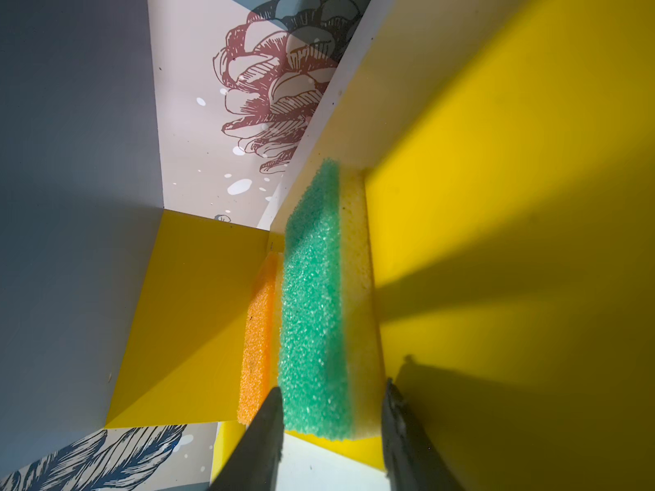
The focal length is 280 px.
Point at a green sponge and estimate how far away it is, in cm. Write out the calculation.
Pixel: (314, 306)
Edges: (332, 160), (332, 440)
Apparent size = 440 - 160 = 280 px
Actual size ≈ 11.3 cm
Distance = focal length × actual size / apparent size = 280 × 11.3 / 280 = 11.3 cm
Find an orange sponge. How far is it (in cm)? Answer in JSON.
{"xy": [258, 340], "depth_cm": 21.2}
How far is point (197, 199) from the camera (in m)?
0.544
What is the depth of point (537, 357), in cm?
6.1
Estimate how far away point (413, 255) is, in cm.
10.1
